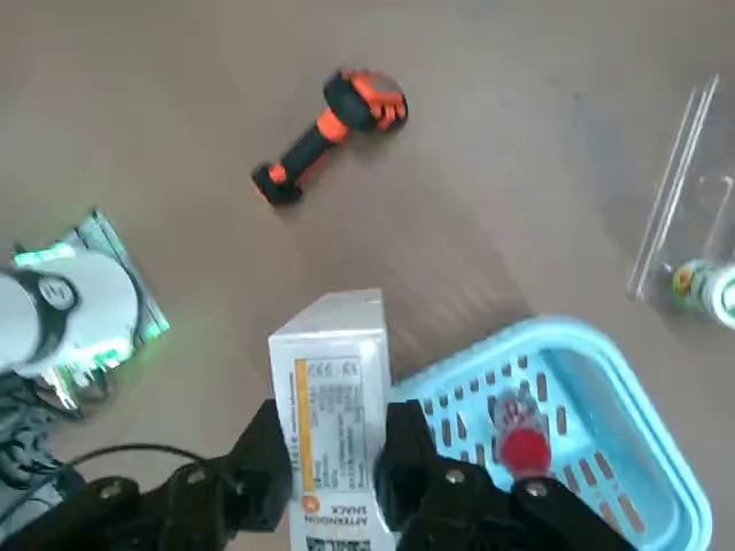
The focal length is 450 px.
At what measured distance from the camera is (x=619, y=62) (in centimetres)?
47.5

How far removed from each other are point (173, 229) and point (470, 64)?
441 mm

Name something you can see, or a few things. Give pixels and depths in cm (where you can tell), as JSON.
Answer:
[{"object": "cookies", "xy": [334, 392]}, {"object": "red cap", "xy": [525, 434], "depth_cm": 42.6}, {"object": "basket", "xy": [609, 367], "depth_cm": 34.8}]

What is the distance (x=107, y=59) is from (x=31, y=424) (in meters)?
0.560

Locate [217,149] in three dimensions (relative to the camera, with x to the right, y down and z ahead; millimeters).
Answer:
(-204, -174, 589)

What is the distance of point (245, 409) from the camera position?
2.062ft

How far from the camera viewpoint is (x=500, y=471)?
1.817 feet

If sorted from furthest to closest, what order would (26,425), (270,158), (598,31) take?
(26,425), (270,158), (598,31)

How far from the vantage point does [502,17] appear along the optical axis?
49.5 cm

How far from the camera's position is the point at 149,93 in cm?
60.1

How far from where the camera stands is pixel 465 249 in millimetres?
535

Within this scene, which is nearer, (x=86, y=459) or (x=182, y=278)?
(x=182, y=278)

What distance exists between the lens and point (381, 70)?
530 millimetres

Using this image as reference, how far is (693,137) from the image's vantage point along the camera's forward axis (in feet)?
1.538

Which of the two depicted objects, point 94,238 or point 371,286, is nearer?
point 371,286

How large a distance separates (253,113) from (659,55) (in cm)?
47.1

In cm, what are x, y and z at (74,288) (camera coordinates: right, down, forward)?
(-36.7, 1.1, 54.5)

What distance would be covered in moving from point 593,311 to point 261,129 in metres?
0.465
